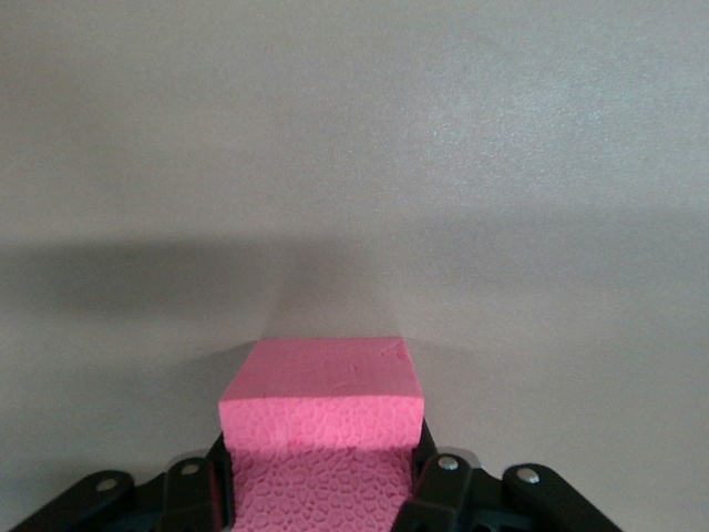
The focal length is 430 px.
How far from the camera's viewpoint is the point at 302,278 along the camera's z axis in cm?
17.8

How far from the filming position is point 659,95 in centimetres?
16.9

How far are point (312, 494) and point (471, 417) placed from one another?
0.306ft

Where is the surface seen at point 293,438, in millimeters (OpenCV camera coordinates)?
(-18, 48, 120)

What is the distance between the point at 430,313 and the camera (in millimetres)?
181

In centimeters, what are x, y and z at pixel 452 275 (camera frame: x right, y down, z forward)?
(4.0, 0.3, 17.9)

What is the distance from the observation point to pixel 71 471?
189 millimetres

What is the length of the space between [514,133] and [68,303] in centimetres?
19.6

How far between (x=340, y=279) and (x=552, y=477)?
10.3 cm

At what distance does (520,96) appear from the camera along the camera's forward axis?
168mm

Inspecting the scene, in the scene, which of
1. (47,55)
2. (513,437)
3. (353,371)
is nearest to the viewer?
(353,371)

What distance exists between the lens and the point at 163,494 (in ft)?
0.338

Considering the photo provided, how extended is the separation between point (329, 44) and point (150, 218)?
99 mm

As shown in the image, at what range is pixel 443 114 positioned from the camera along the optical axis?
0.553 ft

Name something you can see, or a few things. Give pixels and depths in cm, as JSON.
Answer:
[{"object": "pinkish-red block", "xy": [321, 405], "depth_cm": 11.9}]

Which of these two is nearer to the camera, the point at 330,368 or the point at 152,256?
the point at 330,368

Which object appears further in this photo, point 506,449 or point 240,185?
point 506,449

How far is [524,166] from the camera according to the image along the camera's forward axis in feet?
0.566
